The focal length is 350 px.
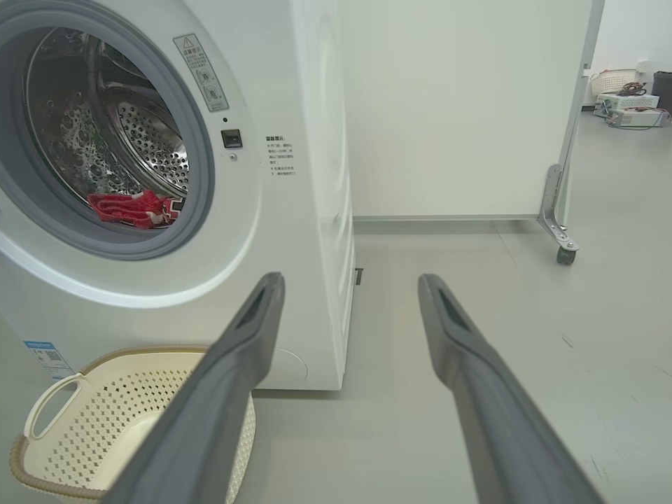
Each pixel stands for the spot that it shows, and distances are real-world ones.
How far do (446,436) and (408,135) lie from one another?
0.727 m

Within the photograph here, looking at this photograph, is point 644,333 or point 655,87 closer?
point 644,333

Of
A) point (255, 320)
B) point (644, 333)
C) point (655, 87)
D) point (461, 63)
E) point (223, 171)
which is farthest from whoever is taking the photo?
point (655, 87)

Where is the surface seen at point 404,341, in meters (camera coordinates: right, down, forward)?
(0.141, 0.186, 0.709)

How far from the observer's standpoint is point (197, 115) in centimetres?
39.4

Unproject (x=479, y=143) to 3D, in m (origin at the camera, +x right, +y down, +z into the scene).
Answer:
(0.376, -0.284, 0.922)

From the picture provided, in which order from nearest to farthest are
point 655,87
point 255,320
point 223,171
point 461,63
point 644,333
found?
point 255,320, point 223,171, point 644,333, point 461,63, point 655,87

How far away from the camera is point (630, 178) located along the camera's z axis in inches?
55.62

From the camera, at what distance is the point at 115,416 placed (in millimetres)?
538

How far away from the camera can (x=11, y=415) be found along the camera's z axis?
1.974ft

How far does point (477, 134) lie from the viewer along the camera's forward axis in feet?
2.986

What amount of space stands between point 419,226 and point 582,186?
745 millimetres

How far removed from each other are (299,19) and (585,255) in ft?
3.143

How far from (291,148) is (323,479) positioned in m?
0.454

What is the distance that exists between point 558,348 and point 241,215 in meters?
0.643

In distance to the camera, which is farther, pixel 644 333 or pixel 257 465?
pixel 644 333

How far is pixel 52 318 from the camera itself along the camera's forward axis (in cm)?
54.1

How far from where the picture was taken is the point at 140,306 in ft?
1.682

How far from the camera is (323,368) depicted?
1.819 ft

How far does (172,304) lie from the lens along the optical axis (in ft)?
1.660

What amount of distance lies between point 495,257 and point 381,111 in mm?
503

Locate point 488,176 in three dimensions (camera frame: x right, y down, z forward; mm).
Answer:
(417, -209, 961)

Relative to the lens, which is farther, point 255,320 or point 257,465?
point 257,465
